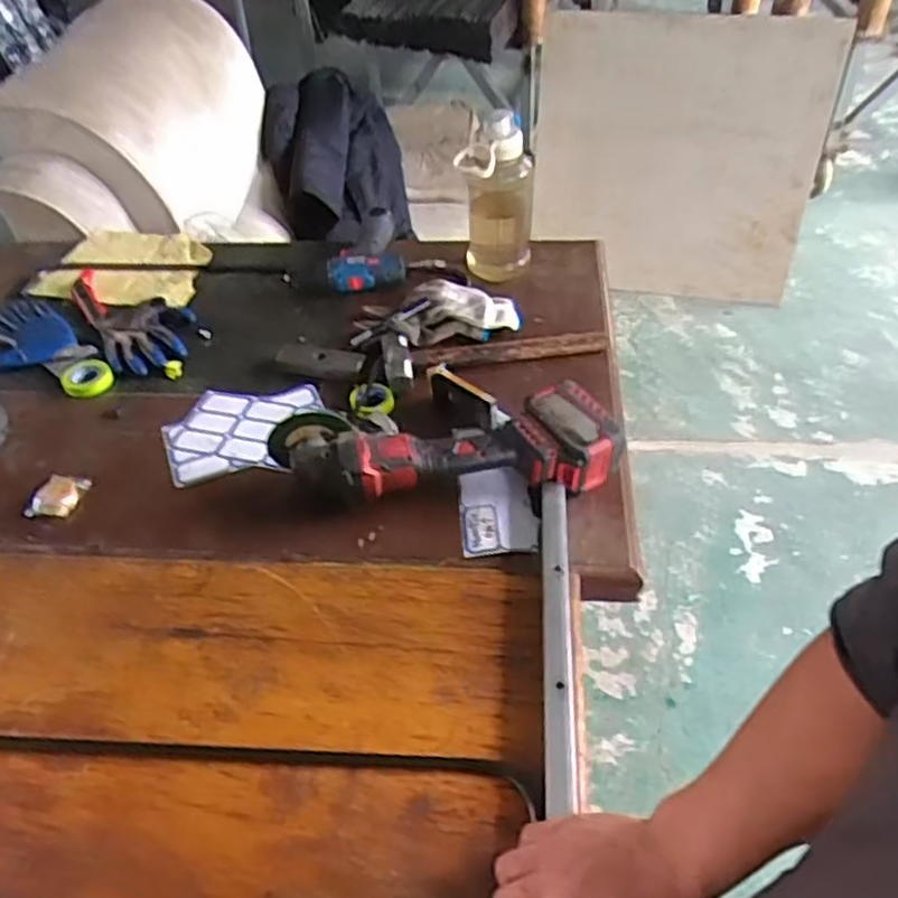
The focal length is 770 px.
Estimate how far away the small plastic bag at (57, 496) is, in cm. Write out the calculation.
Edges: (23, 514), (91, 481)
Actual span ≈ 9.1 cm
Span in the image = √((91 − 23)² + (514 − 481)²) = 76 px
Depth = focal length × actual span ÷ span in the image = 770 × 9.1 ÷ 76 = 92.2 cm
